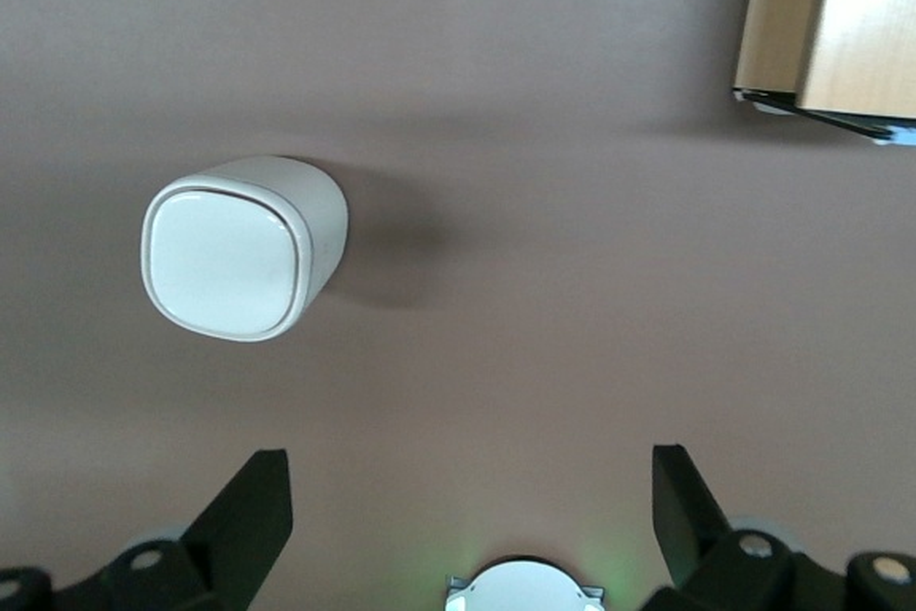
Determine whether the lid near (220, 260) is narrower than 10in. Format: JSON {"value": true}
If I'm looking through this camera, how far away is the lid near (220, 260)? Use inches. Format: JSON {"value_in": 18.4}
